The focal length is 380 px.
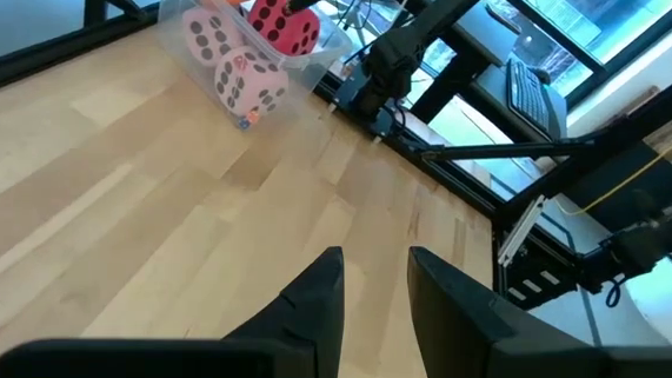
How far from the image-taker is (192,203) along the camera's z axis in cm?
45.4

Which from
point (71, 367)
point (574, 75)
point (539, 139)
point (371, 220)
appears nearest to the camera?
point (71, 367)

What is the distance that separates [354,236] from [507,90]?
833mm

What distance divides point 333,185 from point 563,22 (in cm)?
311.7

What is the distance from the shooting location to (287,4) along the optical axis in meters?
0.534

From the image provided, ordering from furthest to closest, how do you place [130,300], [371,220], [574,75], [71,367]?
[574,75] > [371,220] > [130,300] > [71,367]

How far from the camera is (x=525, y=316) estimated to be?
67 mm

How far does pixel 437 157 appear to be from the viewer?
75.4 centimetres

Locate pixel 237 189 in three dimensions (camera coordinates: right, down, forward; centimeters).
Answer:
(-13.0, 0.0, 50.2)

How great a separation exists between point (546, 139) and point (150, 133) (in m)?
0.982

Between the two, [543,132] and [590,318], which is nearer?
[543,132]

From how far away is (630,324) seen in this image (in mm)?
2580

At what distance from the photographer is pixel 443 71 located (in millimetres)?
1099

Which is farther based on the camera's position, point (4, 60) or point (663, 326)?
point (663, 326)

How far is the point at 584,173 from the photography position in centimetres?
66.8

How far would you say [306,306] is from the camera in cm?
7.0

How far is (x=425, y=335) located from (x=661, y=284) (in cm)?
337.7

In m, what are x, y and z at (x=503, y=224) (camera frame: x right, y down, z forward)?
(0.343, 0.073, 0.779)

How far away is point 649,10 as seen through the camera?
8.683ft

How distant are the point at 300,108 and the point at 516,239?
0.477m

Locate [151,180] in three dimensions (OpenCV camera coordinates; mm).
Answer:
(-215, -9, 443)

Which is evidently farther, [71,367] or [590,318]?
[590,318]
